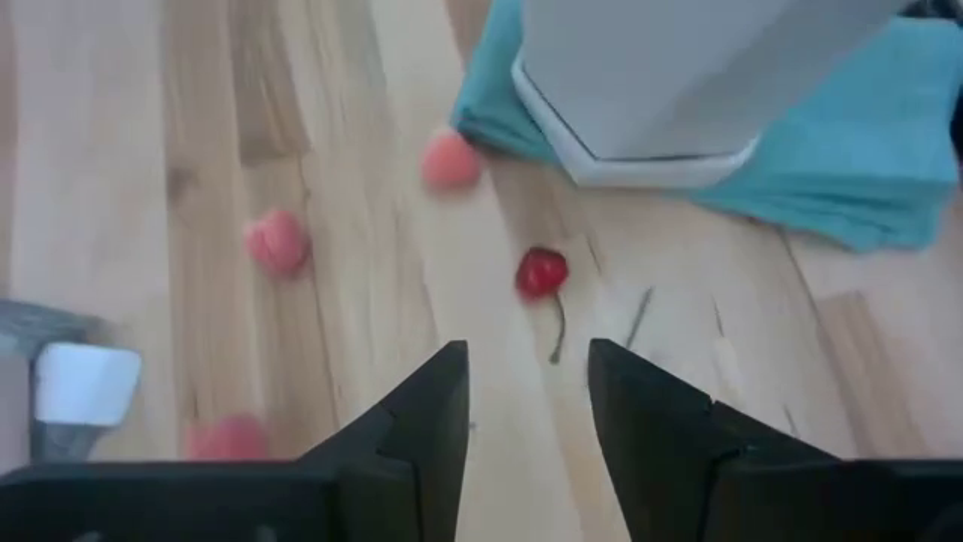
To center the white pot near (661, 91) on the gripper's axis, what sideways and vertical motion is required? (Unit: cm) Right by 5.2 cm and up by 5.6 cm
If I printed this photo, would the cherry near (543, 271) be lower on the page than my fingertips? No
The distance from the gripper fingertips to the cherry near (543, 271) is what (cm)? 11.4 cm
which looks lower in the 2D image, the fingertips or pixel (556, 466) Pixel (556, 466)
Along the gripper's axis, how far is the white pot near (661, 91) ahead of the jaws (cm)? 8.7 cm
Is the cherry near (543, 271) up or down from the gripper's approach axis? Down
